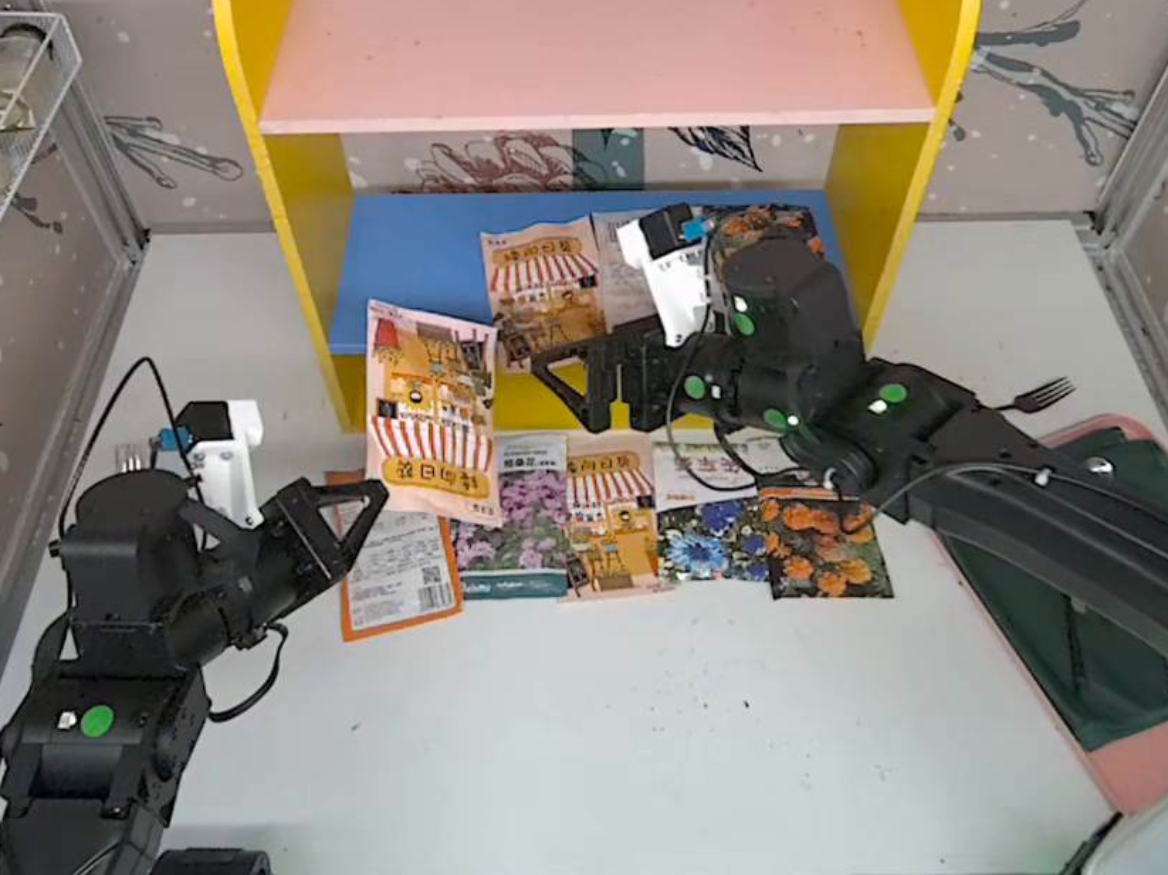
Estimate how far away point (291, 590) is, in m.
0.643
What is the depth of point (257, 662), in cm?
62.5
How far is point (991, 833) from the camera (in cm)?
81.5
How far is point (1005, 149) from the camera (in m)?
1.225
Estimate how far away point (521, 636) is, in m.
0.920
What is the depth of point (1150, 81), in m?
1.148
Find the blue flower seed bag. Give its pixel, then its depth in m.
(686, 553), 0.955 m
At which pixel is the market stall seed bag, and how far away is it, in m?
(612, 514), 0.986 m
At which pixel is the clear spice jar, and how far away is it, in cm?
(3, 95), 84.7 cm
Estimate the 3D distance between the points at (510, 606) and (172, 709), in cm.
43.7
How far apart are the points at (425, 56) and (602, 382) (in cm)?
30.3
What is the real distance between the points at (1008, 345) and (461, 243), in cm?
60.0
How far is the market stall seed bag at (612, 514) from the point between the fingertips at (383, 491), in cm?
31.4
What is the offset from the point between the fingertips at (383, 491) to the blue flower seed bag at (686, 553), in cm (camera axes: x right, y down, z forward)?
24.0, 9.7, 22.3
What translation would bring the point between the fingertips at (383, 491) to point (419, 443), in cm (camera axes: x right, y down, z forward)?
2.0, -3.0, 3.4
